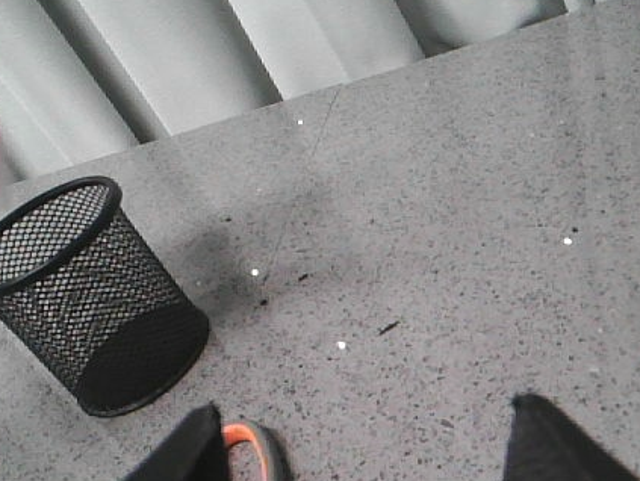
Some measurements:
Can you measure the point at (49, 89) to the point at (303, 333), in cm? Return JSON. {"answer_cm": 41.6}
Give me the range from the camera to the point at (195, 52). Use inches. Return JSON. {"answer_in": 25.0}
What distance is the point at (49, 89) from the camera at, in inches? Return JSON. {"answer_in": 26.7}
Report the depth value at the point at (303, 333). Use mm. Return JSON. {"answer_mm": 382}
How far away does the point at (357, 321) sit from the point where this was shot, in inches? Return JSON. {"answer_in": 14.6}
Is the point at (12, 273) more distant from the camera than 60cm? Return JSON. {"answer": false}
